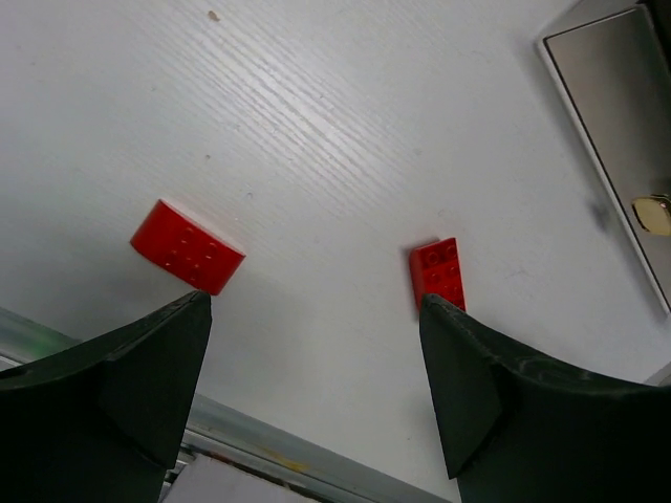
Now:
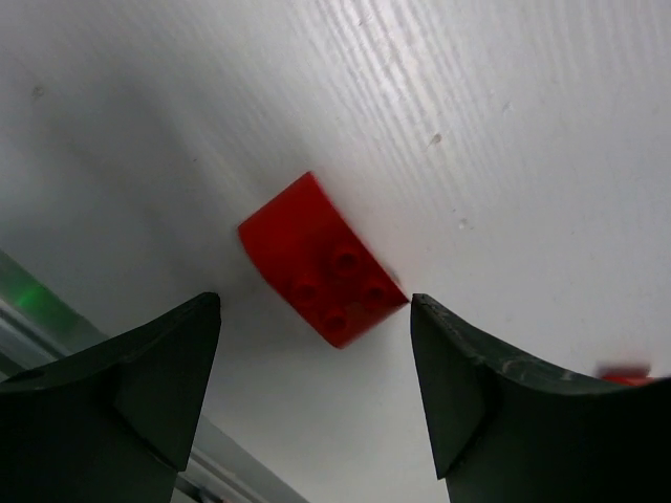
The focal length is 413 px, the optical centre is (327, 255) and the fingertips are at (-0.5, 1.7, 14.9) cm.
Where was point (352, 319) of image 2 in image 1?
[210, 272]
